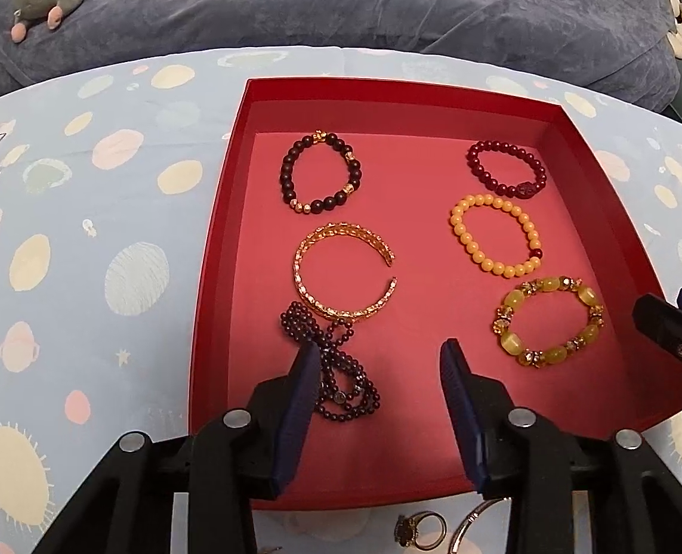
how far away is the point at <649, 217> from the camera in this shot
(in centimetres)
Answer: It's about 24.9 centimetres away.
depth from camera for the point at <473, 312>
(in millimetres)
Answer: Roughly 197 millimetres from the viewpoint.
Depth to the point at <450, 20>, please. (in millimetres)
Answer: Its depth is about 623 millimetres.
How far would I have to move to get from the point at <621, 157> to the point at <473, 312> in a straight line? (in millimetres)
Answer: It comes to 276 millimetres.
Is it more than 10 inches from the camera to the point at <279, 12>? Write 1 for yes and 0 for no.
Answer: 1
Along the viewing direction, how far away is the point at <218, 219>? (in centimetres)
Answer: The point at <218, 219> sits about 16.6 centimetres away.
